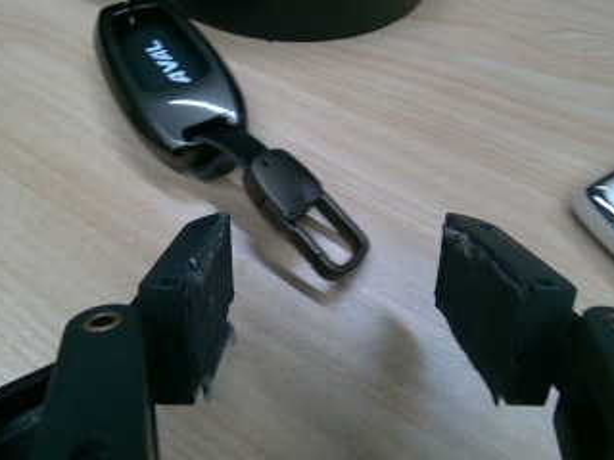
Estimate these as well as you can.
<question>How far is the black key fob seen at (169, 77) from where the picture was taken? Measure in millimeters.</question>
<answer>146 mm</answer>
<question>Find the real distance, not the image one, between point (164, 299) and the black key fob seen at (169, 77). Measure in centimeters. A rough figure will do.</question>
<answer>10 cm</answer>
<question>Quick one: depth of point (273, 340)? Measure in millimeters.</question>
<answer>113 mm</answer>
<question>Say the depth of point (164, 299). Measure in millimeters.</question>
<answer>68 mm</answer>
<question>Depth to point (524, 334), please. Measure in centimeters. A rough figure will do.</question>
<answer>7 cm</answer>
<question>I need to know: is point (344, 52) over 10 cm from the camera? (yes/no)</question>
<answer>Yes</answer>
